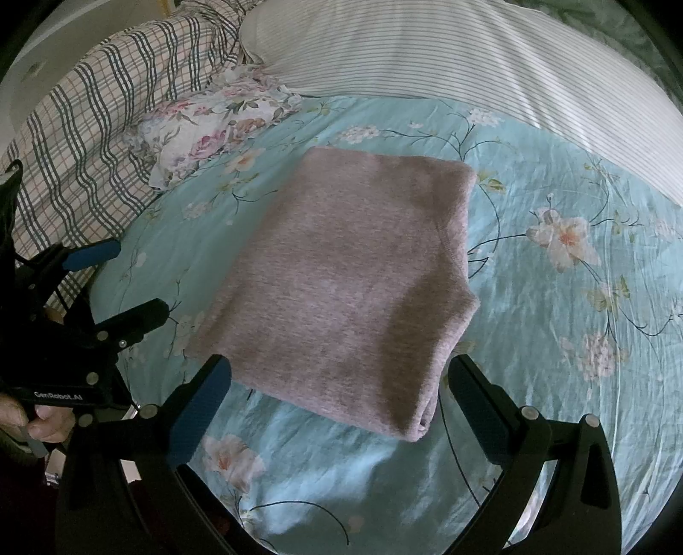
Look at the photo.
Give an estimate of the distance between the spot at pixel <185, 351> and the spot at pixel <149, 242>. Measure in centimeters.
30.7
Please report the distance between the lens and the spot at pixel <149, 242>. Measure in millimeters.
402
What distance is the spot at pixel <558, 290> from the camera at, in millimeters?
202
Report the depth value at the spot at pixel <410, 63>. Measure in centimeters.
38.6
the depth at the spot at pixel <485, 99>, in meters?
0.363
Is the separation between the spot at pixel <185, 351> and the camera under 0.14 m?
no
